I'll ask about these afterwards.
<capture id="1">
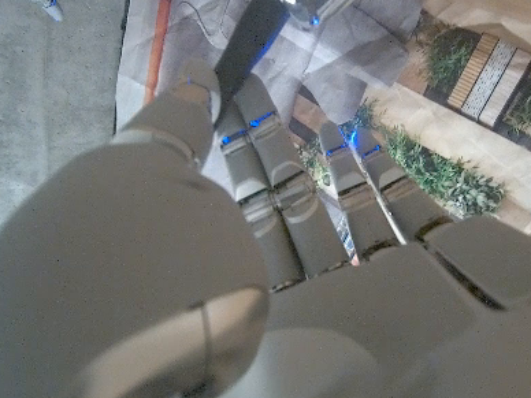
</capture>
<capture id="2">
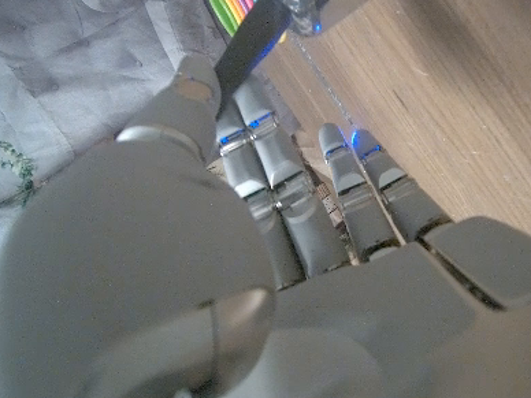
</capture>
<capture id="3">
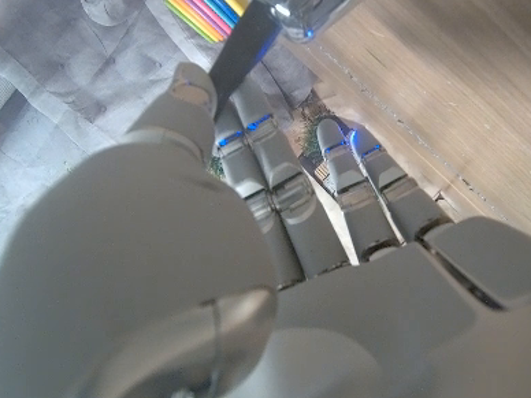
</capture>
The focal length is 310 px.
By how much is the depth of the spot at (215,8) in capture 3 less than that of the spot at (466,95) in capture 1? 20.2 cm
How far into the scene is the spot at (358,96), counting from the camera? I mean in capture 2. 32.3 cm
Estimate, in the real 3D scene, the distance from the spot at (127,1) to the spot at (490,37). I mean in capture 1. 92.4 cm
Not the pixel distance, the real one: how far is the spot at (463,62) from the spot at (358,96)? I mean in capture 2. 16.1 cm
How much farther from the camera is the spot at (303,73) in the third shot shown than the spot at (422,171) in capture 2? 34.0 cm
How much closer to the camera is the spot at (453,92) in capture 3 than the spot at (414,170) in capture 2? 13.1 cm
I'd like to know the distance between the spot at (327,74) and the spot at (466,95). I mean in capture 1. 28.3 cm
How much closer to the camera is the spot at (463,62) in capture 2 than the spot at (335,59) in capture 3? 19.5 cm
